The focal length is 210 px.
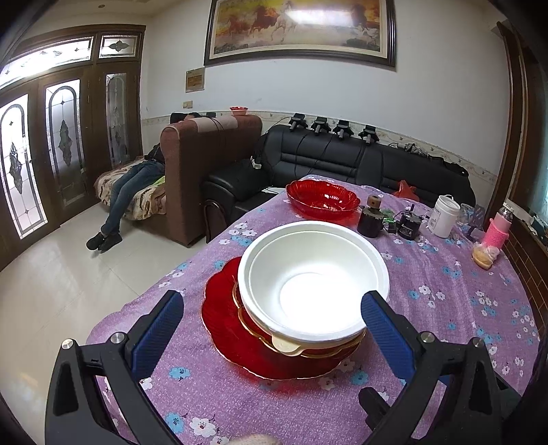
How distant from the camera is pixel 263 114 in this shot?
180.8cm

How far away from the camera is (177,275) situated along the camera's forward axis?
12.60 inches

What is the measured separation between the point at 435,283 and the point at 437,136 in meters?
1.611

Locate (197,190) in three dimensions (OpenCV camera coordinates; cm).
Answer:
(-53.7, -28.9, 142.5)

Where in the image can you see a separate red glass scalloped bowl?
(323, 199)

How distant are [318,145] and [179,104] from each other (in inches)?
75.05

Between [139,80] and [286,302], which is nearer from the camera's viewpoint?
[286,302]

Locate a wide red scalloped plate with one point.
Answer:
[223, 318]

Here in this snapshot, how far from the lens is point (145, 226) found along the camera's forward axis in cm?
179.1

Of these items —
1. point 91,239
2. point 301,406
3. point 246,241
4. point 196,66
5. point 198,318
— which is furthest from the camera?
point 196,66

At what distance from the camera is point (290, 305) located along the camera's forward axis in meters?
0.222

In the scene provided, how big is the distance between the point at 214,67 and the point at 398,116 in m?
1.907

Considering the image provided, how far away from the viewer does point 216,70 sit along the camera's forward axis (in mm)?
1726

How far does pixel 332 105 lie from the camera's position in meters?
1.511

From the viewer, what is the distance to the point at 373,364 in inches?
8.32

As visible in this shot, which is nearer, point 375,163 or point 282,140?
point 375,163

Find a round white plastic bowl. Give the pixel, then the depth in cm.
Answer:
(313, 281), 24.5 cm

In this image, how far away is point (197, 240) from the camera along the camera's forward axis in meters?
1.654

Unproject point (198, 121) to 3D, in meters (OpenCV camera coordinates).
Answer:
(-0.491, -0.724, 1.203)

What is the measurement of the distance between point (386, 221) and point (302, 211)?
0.756ft
